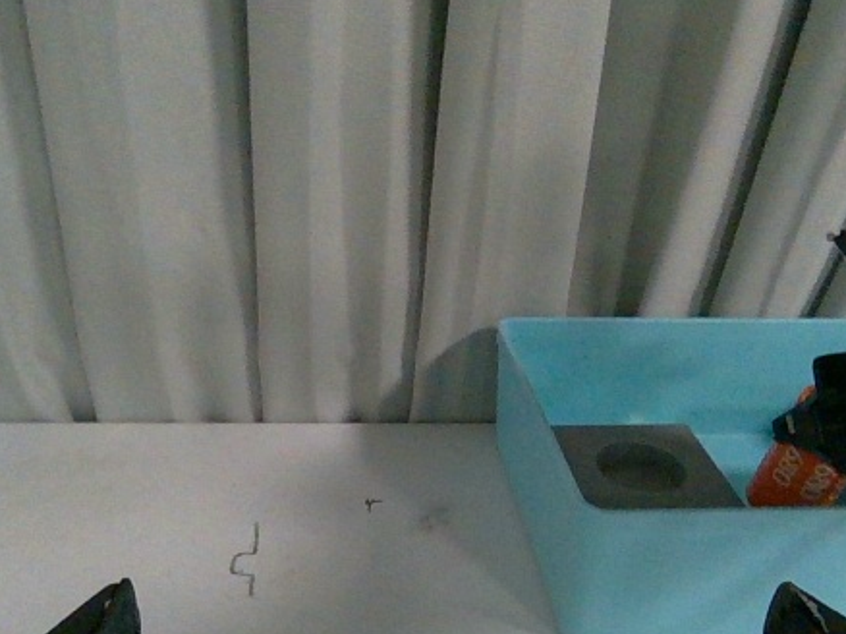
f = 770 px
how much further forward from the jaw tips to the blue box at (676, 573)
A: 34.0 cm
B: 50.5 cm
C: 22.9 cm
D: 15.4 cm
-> C
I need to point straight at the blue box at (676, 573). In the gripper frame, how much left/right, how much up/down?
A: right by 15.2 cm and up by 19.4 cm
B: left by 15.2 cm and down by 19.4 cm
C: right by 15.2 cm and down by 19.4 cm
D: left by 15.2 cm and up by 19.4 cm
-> C
